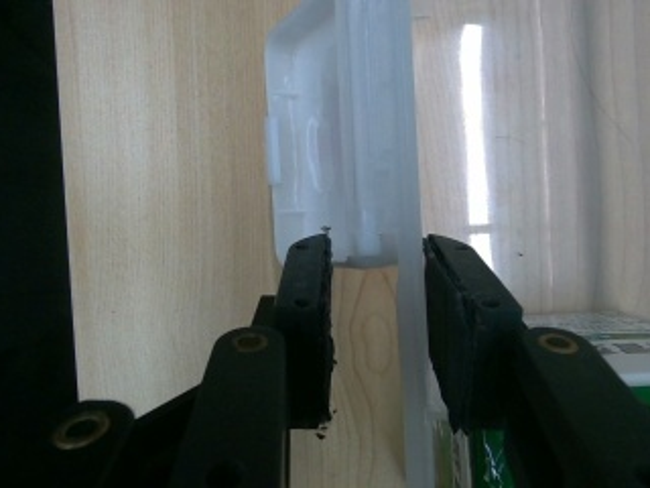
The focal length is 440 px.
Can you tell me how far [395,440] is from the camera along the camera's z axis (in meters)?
0.180

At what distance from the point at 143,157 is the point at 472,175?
137 millimetres

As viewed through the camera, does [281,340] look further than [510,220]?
No

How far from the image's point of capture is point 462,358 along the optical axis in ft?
0.245

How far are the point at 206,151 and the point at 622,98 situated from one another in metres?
0.168

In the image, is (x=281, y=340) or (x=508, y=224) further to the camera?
(x=508, y=224)

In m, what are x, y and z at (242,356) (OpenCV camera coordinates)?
(-0.012, 0.017, 0.067)

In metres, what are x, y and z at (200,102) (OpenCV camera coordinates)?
(-0.052, -0.059, 0.187)

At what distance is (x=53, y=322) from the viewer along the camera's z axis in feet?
0.769

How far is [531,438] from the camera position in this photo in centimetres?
6.0

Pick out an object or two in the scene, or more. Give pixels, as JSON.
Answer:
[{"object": "green-and-white carton", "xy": [642, 375]}]

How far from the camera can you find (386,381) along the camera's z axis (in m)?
0.180

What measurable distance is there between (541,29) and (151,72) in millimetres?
160

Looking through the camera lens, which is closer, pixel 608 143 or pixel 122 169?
pixel 608 143

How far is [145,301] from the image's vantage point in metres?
0.191

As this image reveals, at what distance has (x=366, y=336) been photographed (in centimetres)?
18.1

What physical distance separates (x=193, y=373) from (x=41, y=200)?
0.127 meters

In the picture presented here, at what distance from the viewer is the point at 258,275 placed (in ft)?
0.608
